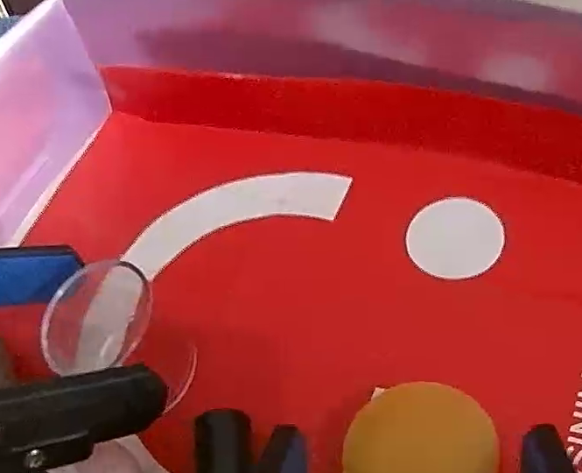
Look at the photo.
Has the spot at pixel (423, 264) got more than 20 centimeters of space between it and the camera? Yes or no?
No.

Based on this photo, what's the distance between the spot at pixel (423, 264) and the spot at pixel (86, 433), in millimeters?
The distance is about 113 millimeters.

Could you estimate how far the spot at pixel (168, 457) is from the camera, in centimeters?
Around 15.0 centimeters.

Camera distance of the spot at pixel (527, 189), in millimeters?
172 millimeters.

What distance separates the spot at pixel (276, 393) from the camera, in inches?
The spot at pixel (276, 393) sits about 6.1 inches away.

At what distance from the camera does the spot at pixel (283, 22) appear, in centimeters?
Close to 19.1 centimeters.

